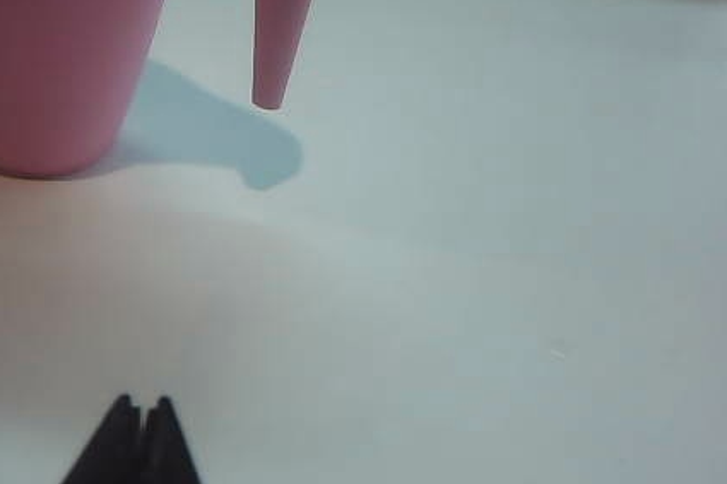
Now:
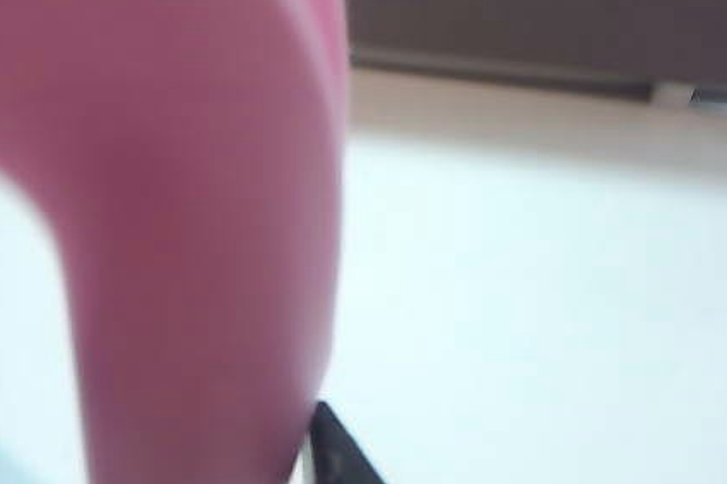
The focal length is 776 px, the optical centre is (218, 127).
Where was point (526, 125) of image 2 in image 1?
out of view
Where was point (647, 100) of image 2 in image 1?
out of view
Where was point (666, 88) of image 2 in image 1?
out of view
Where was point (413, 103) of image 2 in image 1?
out of view
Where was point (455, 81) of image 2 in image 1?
out of view
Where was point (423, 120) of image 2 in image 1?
out of view
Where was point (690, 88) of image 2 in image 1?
out of view
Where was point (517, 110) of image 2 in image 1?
out of view
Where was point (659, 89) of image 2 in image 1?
out of view
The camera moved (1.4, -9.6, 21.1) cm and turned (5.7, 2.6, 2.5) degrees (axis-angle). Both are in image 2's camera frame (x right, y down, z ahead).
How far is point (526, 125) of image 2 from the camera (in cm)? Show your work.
Same point in image 1: out of view, so can't triangulate
Depth by eye ≈ 50.3 cm
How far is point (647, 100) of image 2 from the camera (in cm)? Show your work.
Same point in image 1: out of view, so can't triangulate
Depth by eye ≈ 54.8 cm
